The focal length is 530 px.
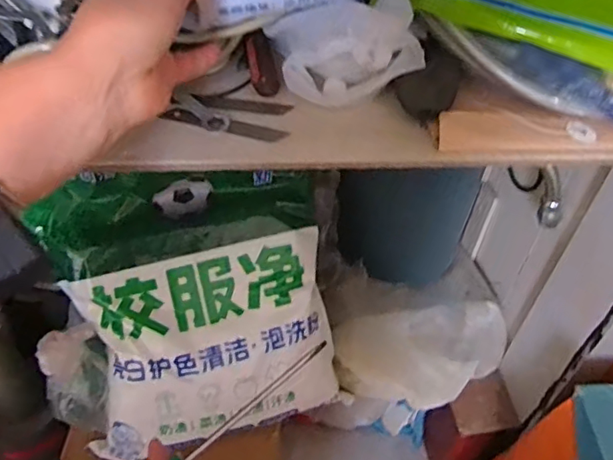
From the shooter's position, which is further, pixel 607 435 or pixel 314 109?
pixel 607 435

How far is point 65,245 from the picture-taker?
628 mm

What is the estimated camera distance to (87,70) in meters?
0.261

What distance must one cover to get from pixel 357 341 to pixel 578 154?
45.5cm

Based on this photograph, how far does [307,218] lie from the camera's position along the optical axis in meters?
0.700

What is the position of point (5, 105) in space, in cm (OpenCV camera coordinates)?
(-13.8, -5.7, 24.3)

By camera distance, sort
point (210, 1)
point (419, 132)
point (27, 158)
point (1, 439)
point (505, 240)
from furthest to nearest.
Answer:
point (505, 240), point (1, 439), point (419, 132), point (210, 1), point (27, 158)

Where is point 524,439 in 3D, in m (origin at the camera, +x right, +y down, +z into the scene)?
(0.269, 0.257, 0.650)

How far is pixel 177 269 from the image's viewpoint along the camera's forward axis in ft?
2.128

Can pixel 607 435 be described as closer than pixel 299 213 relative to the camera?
Yes

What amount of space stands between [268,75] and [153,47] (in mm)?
142

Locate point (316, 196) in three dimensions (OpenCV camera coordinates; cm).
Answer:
(1.5, -4.7, 73.3)

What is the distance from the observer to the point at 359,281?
788 mm

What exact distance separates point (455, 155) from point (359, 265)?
1.396ft

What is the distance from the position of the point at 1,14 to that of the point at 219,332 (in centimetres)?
41.2

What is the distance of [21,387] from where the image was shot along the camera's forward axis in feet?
2.391

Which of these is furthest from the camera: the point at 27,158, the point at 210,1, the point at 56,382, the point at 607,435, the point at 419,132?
the point at 56,382

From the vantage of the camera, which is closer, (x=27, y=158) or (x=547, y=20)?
(x=27, y=158)

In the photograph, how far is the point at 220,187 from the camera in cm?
67.1

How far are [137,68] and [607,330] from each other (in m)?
0.543

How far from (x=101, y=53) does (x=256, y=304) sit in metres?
0.444

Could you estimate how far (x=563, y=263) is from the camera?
637mm

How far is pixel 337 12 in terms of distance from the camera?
384 mm
